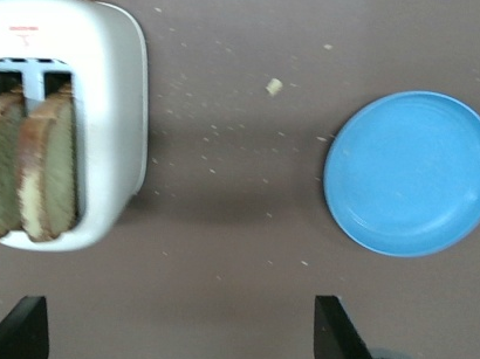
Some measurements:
How far is it from the fingertips to the blue plate seen at [413, 165]?
a) 10 inches
b) 5 inches
c) 18 inches
d) 3 inches
c

